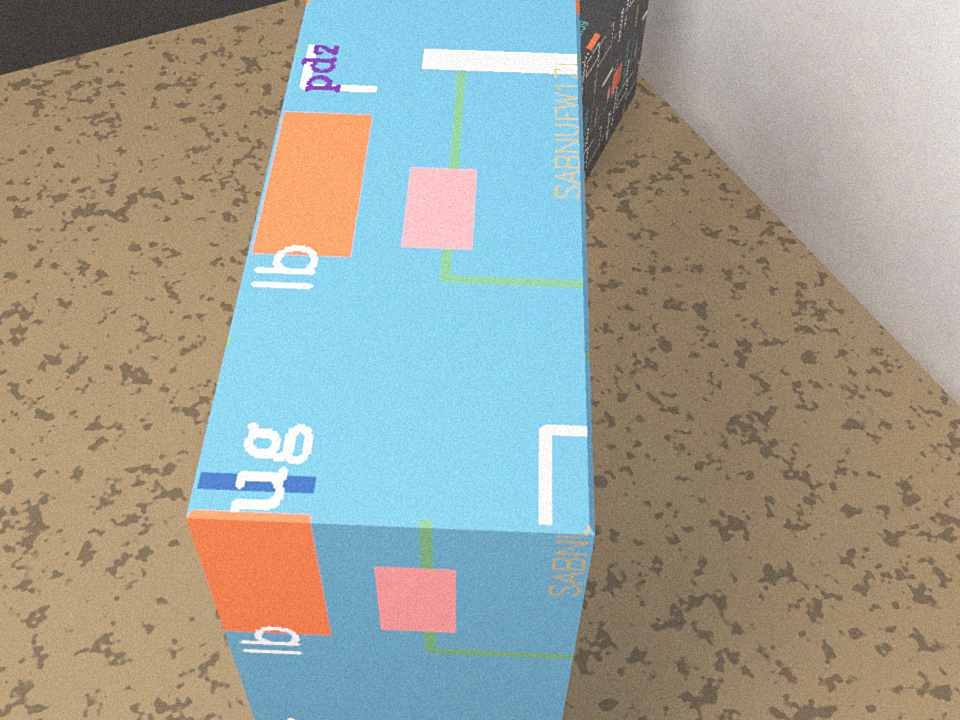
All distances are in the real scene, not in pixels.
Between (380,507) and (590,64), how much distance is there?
47.1 cm

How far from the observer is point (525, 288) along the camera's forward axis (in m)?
0.17

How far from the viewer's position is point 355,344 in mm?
167

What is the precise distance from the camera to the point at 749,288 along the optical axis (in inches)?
24.11

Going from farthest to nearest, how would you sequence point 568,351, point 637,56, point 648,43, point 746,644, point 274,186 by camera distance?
point 648,43 > point 637,56 > point 746,644 > point 274,186 > point 568,351

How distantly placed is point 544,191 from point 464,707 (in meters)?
0.09

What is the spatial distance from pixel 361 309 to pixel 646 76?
0.68 metres

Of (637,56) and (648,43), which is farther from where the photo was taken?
(648,43)

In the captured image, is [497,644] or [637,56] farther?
[637,56]

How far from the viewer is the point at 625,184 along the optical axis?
0.66m

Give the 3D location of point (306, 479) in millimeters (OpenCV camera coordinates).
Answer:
(-23, 16, 152)

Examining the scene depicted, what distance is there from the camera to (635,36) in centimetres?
66.2

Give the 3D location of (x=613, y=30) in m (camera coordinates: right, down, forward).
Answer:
(0.071, -0.174, 0.606)

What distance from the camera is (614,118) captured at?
681mm

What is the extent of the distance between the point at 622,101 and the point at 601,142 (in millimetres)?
36

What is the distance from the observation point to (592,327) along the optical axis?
0.59 meters

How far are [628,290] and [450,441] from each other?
1.522 feet

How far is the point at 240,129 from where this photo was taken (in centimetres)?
68.9

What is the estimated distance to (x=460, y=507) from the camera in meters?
0.15

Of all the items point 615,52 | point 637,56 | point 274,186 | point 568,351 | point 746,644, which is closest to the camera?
point 568,351

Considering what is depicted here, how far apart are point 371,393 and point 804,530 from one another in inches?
15.66

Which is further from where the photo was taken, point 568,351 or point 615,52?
point 615,52

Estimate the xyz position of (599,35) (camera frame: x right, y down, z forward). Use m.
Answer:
(0.061, -0.165, 0.583)
